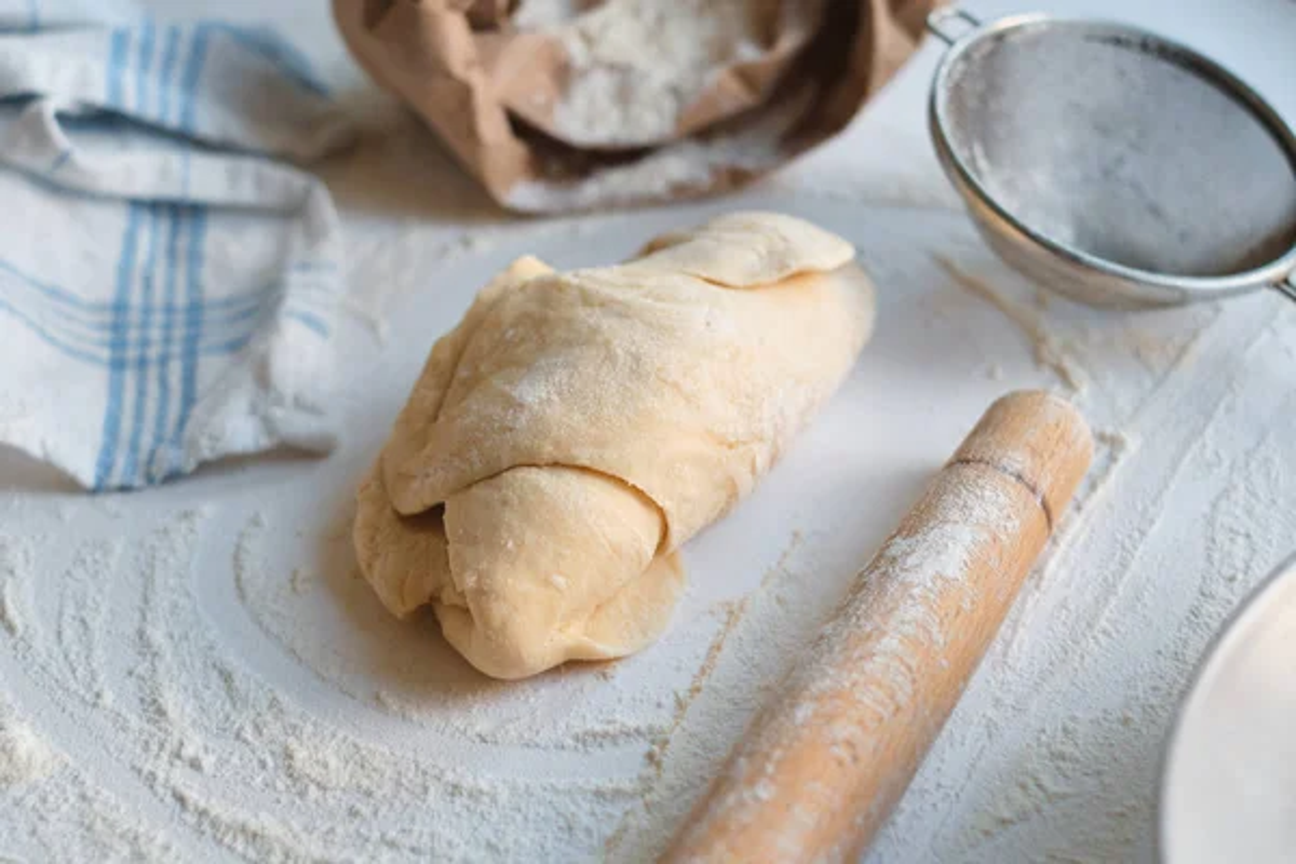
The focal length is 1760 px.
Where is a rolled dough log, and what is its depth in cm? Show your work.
Pixel: (601, 435)
Edges: (394, 612), (834, 236)
Size in the image = sqrt((834 - 394)**2 + (612 - 236)**2) = 579 px
True size ~ 20.0 cm
Depth = focal length * true size / size in the image = 1760 * 20.0 / 579 = 60.8 cm
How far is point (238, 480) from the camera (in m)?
0.666
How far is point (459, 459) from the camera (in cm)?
60.1
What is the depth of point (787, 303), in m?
0.651
